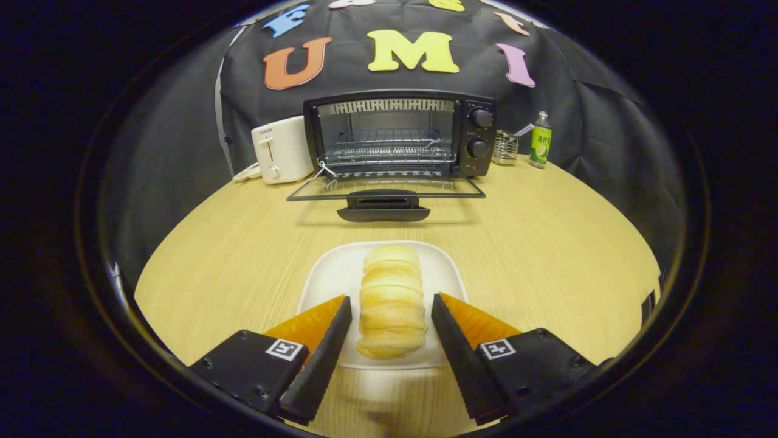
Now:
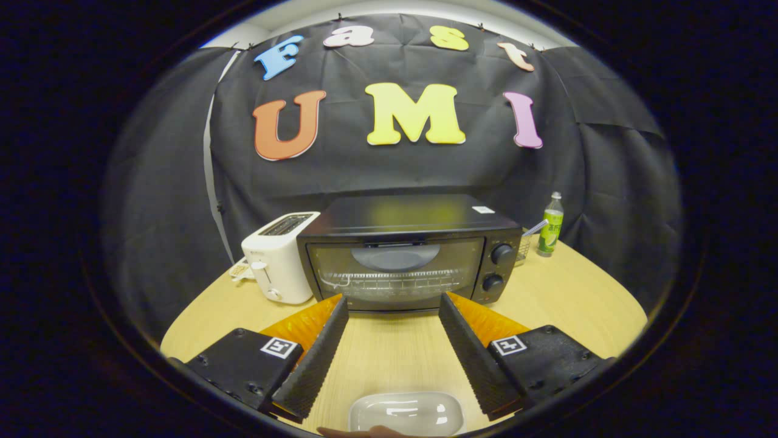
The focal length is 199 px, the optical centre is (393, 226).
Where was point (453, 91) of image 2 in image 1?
[448, 37]
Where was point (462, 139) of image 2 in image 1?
[455, 69]
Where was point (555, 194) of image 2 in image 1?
[541, 113]
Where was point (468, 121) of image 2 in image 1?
[462, 58]
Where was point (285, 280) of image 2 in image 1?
[287, 154]
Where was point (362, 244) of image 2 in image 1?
[358, 102]
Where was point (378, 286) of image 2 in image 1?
[370, 140]
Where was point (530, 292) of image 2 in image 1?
[521, 182]
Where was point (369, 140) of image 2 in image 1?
[370, 67]
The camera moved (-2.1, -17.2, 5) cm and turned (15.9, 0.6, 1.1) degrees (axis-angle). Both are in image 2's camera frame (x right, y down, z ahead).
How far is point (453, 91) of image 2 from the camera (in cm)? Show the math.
Match in image 1: (448, 37)
Lens distortion: too large to triangulate
Depth by eye ~ 57.1 cm
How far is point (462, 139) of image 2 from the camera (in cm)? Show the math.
Match in image 1: (455, 69)
Lens distortion: too large to triangulate
Depth by eye ~ 60.4 cm
